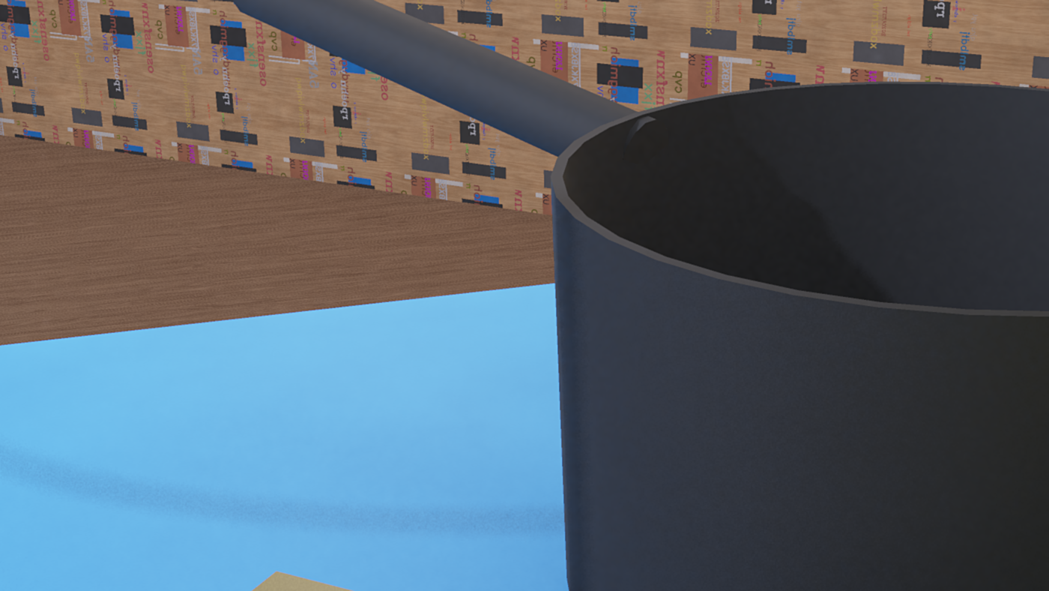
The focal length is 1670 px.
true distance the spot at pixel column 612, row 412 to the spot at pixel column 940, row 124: 18.0 cm
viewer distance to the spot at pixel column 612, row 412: 38.9 cm
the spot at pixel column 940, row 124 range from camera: 51.0 cm
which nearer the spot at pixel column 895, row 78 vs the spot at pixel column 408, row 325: The spot at pixel column 408, row 325
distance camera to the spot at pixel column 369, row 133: 328.5 cm
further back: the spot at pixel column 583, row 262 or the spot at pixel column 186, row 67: The spot at pixel column 186, row 67
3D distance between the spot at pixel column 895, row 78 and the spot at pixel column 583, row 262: 245.3 cm
